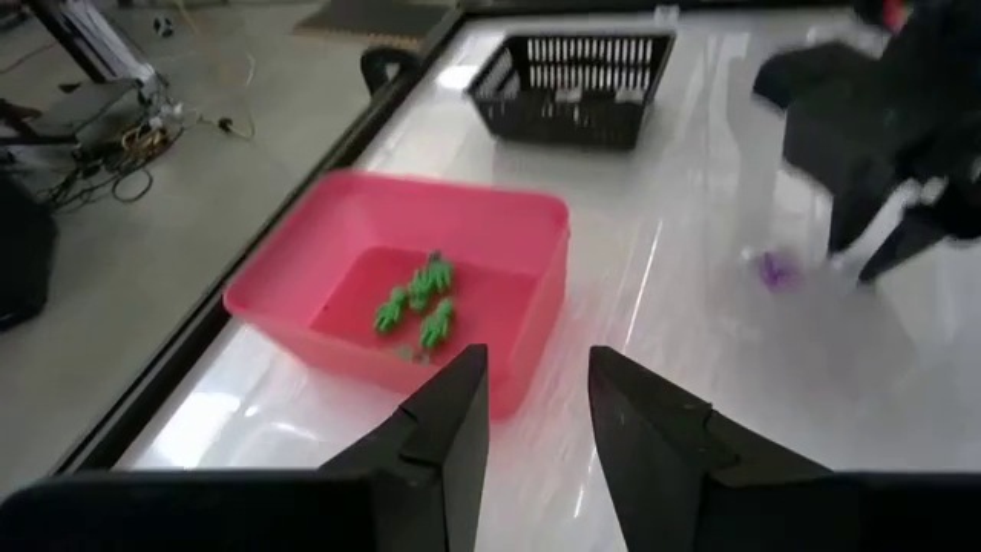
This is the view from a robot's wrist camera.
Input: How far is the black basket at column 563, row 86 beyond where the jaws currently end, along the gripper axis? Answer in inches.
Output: Roughly 16.3in.
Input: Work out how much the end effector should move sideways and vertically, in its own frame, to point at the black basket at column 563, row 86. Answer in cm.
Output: Move 5.4cm to the right and 6.8cm up.
